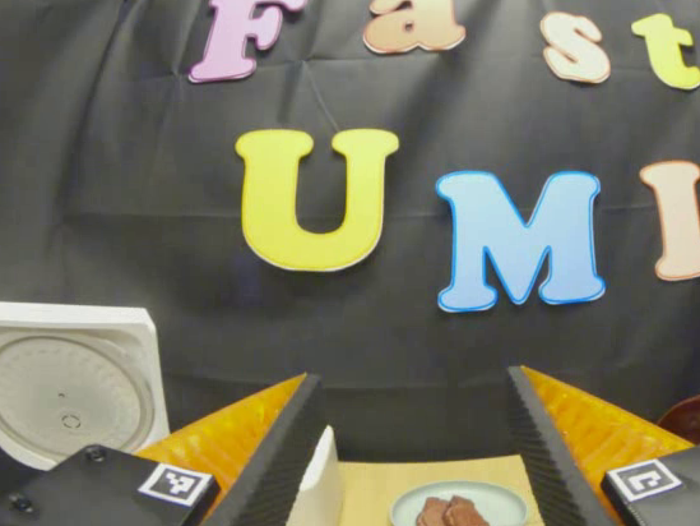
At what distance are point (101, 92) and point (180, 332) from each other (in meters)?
0.778

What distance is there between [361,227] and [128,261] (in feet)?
1.892

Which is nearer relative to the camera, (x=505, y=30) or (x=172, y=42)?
(x=505, y=30)

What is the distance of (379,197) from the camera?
32.85 inches

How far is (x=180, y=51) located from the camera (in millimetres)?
915

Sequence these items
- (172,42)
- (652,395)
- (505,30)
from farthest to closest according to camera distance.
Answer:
1. (172,42)
2. (505,30)
3. (652,395)

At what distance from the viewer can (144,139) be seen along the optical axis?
35.62 inches

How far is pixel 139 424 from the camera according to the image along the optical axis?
0.445 meters

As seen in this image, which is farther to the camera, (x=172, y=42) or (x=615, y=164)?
(x=172, y=42)

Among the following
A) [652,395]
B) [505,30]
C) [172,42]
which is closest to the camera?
[652,395]

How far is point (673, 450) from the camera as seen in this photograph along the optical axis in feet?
0.239

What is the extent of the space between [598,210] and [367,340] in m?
0.588

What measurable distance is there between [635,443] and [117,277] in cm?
103.8

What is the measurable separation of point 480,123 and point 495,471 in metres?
0.869

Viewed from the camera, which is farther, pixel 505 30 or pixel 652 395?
pixel 505 30

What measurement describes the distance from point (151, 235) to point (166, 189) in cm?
12.8

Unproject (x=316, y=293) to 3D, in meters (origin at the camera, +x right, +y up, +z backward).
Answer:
(-0.071, -0.073, -0.857)

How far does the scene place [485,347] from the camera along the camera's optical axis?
2.676 feet

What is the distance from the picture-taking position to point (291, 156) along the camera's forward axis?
0.860 metres

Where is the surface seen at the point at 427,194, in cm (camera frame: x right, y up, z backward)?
(16.2, 16.0, -82.6)

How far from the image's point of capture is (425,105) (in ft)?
2.725

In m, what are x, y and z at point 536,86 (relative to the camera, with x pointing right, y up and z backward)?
(0.422, 0.452, -0.777)

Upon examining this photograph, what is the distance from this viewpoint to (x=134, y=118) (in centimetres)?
91.0
